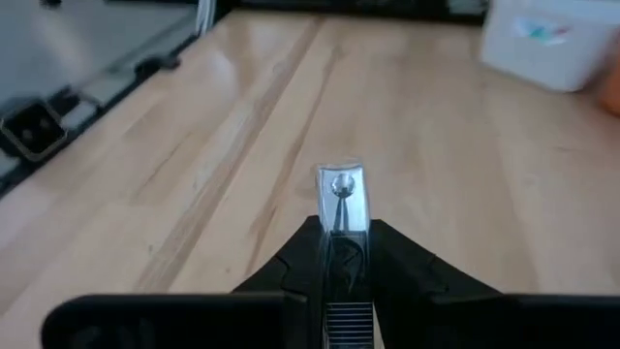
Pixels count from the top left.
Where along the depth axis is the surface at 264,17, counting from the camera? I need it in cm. 56.0cm
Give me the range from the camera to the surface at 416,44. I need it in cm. 46.9cm
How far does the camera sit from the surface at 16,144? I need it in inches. 10.6in
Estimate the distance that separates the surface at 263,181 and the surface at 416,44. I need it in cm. 34.6cm
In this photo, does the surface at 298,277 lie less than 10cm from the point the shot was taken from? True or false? true
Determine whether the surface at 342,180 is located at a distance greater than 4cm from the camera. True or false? true
